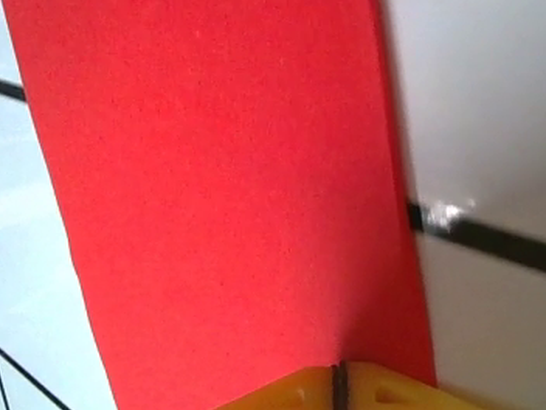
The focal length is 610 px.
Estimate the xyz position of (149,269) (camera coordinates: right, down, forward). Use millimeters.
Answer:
(-25, 13, 128)

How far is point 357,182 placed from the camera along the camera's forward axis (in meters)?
0.081

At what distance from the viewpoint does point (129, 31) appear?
0.106 m

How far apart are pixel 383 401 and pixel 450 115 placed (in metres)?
0.038

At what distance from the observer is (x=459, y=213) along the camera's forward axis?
7.1cm

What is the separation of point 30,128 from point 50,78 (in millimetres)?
20

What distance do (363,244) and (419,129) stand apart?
20mm

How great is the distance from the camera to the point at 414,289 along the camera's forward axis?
80 mm

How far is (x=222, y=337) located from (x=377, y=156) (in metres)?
0.056

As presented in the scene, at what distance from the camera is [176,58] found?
0.326ft

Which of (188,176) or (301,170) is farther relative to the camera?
(188,176)

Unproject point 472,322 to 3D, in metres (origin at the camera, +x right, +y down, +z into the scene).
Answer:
(0.025, 0.015, 0.075)

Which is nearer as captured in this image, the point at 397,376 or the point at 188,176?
the point at 397,376

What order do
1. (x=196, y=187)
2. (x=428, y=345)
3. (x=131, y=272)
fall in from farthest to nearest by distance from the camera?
1. (x=131, y=272)
2. (x=196, y=187)
3. (x=428, y=345)

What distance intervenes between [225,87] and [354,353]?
0.044 m

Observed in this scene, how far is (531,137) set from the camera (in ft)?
0.202

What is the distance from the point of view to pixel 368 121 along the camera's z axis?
7.6 centimetres

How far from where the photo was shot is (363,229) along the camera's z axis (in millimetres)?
83

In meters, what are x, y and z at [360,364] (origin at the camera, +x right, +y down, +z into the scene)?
(0.013, 0.023, 0.090)

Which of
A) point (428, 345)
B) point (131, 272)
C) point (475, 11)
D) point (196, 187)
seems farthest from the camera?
point (131, 272)

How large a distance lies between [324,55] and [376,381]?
0.044 m

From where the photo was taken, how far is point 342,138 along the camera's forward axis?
8.0 cm

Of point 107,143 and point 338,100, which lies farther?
point 107,143
